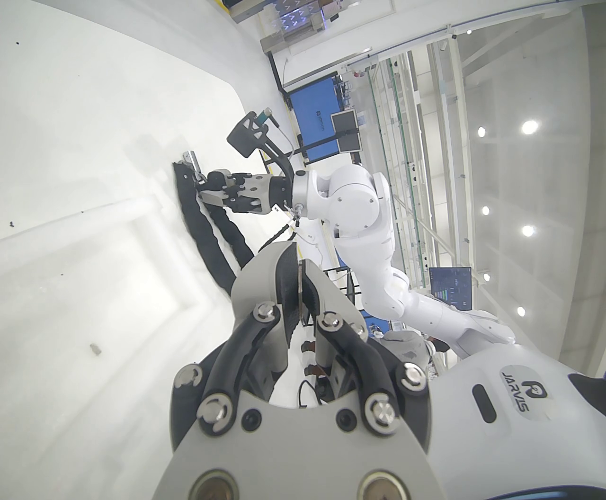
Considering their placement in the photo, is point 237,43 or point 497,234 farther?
point 497,234

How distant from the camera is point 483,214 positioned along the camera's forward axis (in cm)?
396.1

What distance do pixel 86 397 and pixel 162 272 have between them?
0.141 meters

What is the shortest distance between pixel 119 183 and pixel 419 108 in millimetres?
5296

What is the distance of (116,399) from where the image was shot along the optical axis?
197mm

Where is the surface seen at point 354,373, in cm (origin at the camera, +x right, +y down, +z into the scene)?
(1.9, 3.7, 7.1)

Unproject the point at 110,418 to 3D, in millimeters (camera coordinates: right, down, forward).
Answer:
(-167, 144, 188)

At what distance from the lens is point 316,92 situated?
365.1cm

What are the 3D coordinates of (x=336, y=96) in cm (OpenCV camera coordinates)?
(65.0, -260.9, 358.2)

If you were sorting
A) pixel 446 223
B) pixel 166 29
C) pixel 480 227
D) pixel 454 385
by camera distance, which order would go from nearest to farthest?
pixel 454 385, pixel 166 29, pixel 480 227, pixel 446 223

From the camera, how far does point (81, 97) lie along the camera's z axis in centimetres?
23.6

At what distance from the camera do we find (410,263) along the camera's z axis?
5291 millimetres

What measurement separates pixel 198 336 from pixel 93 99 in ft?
1.065

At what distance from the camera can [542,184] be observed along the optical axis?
2.704 metres

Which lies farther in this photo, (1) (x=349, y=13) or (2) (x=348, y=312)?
(1) (x=349, y=13)

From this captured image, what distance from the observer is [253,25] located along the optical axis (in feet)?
10.695

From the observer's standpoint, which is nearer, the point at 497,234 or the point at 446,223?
the point at 497,234

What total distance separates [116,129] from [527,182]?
4.435 meters

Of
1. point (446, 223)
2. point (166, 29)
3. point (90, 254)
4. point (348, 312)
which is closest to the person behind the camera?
point (348, 312)

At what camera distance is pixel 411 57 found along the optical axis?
3673 millimetres

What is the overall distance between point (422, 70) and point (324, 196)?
5219 millimetres

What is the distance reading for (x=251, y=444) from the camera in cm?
5.2

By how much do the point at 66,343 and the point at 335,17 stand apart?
15.607 ft
